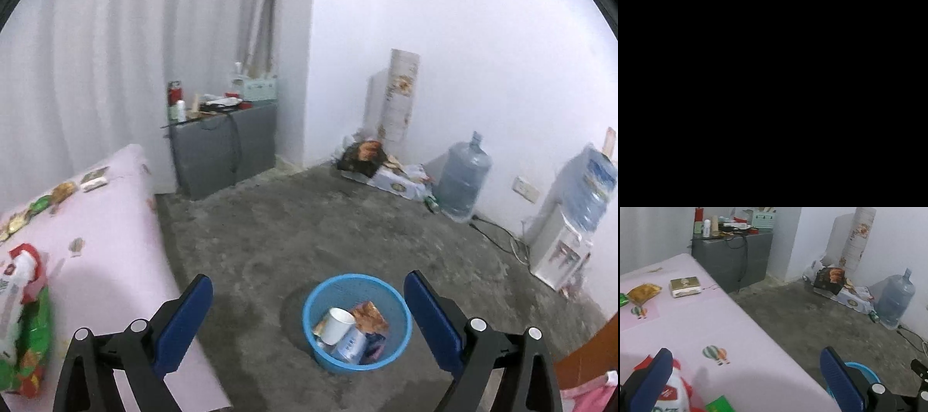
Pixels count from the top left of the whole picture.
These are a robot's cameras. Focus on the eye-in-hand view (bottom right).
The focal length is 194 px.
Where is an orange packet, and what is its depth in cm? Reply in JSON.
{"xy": [644, 293], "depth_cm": 42.5}
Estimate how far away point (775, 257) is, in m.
1.532
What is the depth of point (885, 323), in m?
1.250
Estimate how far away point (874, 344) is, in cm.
107.3
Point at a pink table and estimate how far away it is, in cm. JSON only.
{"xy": [670, 337], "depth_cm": 36.7}
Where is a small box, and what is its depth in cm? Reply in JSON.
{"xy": [685, 286], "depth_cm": 47.4}
